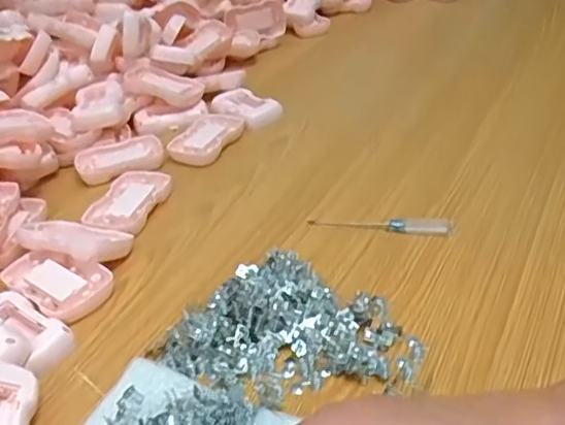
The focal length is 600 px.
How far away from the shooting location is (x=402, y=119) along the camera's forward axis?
52.84 inches

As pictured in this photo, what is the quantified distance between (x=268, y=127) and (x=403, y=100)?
0.67m

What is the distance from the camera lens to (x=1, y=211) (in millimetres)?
544

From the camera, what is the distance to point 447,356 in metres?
0.39

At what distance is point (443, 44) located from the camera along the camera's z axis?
1.16 meters

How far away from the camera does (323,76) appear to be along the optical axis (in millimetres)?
1170

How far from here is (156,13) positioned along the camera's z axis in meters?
0.82

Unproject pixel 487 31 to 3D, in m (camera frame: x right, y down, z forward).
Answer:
(0.399, -0.353, 1.168)

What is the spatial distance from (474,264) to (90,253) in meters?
0.30

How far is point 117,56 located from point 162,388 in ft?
1.64

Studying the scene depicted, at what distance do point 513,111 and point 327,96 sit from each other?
1.732 ft

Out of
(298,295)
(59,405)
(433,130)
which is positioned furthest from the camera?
(433,130)

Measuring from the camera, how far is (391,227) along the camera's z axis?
50.5cm

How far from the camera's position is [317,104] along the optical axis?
1.23m

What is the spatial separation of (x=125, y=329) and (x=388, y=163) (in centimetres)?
107.6

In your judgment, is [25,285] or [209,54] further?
[209,54]

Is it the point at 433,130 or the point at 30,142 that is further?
the point at 433,130

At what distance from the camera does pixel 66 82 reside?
0.69m

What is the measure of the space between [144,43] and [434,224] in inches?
19.07

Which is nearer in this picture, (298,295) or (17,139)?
(298,295)

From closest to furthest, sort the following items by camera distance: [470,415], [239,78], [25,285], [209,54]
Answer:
[470,415] → [25,285] → [239,78] → [209,54]

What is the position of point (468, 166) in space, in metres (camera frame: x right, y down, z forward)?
(0.475, -0.117, 1.527)

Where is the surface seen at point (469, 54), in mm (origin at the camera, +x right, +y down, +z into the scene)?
(379, -321, 1213)
